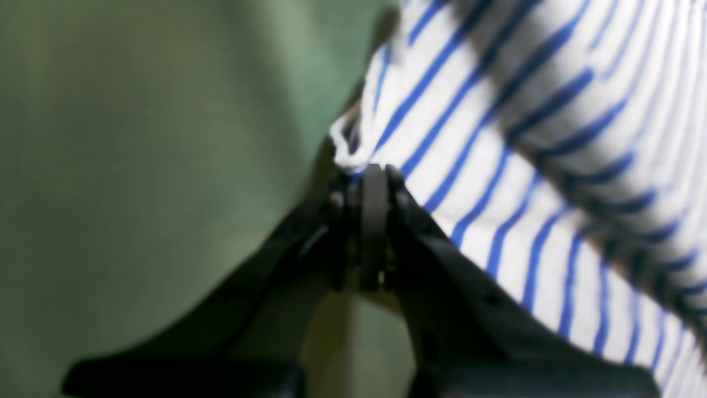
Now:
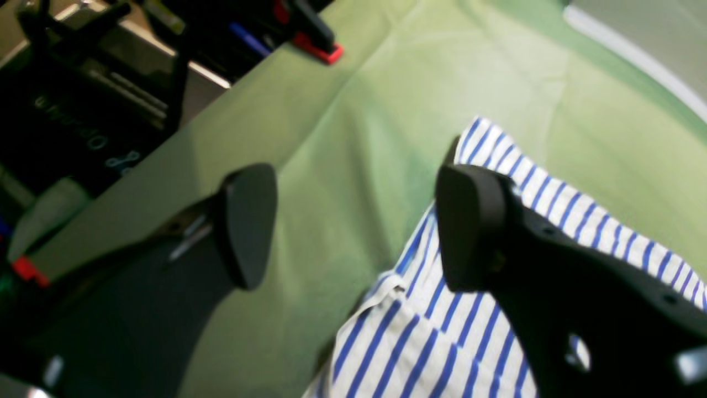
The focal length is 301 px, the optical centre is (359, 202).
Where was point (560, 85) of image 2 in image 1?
out of view
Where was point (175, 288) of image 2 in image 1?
on the gripper
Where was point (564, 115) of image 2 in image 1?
out of view
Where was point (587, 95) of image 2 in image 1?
out of view
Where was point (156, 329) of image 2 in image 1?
on the gripper
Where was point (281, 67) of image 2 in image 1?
out of view
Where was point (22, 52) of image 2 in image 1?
out of view
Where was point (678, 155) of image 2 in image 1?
out of view
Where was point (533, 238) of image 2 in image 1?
on the gripper
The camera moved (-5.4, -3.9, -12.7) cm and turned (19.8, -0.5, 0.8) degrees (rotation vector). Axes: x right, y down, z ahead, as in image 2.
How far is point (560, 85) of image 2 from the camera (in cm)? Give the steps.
In image 1: out of view, so can't triangulate
Depth ≈ 42.2 cm
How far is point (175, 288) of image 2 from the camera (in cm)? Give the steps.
In image 1: it moves with the camera, so can't triangulate
Depth ≈ 6.8 cm
